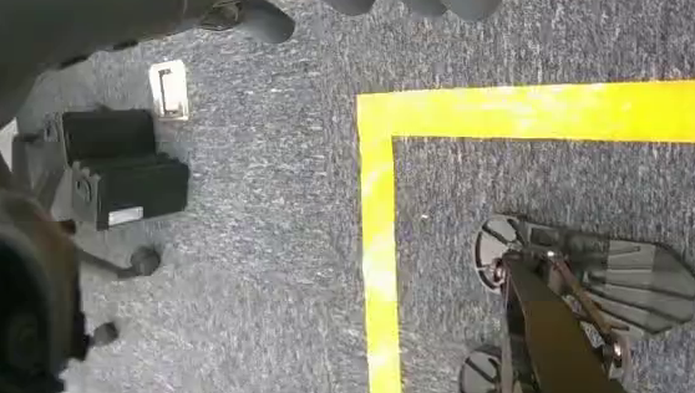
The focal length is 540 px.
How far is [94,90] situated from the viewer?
1.198 meters

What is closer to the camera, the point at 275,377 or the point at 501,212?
the point at 501,212

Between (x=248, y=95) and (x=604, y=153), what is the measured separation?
555 millimetres

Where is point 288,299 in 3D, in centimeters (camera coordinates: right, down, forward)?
(-9.6, 16.9, 89.0)

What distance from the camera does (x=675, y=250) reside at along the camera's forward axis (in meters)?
0.496

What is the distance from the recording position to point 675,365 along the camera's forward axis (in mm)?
511

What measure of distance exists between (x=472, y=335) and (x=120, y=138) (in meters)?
0.742

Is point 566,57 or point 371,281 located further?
point 371,281

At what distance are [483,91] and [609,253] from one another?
0.220m

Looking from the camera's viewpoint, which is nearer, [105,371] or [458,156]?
[458,156]

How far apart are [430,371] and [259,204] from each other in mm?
384

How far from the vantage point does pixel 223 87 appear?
906mm

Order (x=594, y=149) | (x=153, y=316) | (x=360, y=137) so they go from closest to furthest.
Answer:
(x=594, y=149)
(x=360, y=137)
(x=153, y=316)

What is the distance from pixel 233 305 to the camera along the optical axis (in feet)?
3.257

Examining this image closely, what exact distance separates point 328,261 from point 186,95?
418mm

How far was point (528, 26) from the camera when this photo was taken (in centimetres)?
55.3

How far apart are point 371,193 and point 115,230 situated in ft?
2.410

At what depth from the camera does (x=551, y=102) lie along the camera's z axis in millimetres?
550

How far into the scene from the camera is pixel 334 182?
2.559 feet

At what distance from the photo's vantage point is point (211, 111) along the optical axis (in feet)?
3.076

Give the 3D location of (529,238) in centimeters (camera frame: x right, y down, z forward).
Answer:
(20.0, 4.6, 57.7)

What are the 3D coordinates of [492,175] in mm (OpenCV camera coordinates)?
(167, -24, 606)

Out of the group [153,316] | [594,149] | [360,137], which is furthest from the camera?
[153,316]
